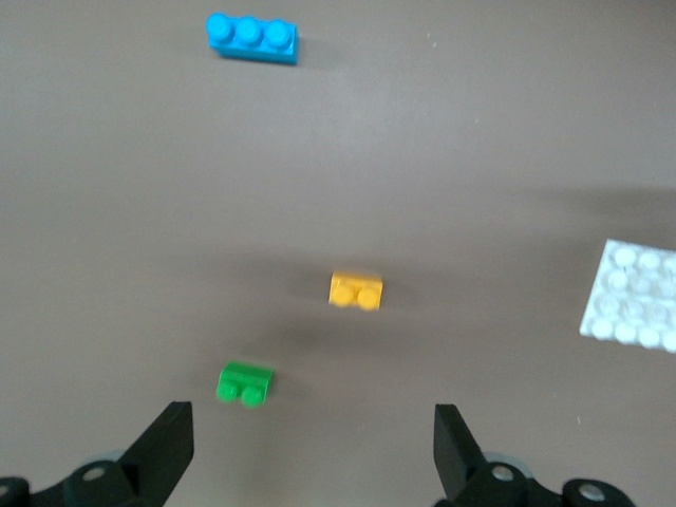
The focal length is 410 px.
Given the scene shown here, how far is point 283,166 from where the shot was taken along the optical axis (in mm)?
508

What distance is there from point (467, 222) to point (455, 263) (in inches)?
2.16

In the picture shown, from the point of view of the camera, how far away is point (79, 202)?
0.522 meters

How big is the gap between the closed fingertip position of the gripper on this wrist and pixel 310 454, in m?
0.488

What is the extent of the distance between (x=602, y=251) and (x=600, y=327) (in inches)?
4.06

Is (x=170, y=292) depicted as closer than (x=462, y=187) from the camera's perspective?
No

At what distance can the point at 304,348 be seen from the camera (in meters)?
0.560

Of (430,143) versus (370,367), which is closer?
(430,143)

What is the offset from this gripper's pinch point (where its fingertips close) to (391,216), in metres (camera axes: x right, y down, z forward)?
(0.074, -0.115, 0.355)

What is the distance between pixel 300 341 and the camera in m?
0.558

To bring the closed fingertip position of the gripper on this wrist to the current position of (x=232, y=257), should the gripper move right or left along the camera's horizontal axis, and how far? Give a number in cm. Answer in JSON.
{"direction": "left", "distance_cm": 13.1}

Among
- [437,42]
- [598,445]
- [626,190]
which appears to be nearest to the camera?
[437,42]

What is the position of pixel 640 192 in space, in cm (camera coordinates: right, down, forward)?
(37.5, -8.2, 50.8)

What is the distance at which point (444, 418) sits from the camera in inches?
5.29

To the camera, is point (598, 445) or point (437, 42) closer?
point (437, 42)

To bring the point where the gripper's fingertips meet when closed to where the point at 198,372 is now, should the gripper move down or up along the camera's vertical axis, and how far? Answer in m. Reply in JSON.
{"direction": "down", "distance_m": 0.098}

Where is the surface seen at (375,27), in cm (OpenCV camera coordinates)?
(4.0, -26.7, 47.2)

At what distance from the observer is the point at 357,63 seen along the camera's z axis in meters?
0.481

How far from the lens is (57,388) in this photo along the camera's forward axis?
0.579 metres

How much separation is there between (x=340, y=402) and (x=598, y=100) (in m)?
0.508

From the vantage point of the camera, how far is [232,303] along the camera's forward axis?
54.8 centimetres

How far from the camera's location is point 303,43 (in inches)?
18.79

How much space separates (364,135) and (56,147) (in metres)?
0.385

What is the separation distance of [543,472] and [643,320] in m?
0.261

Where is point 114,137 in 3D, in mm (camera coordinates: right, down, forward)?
(-281, -149, 504)

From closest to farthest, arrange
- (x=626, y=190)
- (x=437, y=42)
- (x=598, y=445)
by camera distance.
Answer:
(x=437, y=42) < (x=626, y=190) < (x=598, y=445)

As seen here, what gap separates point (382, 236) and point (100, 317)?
39.8 centimetres
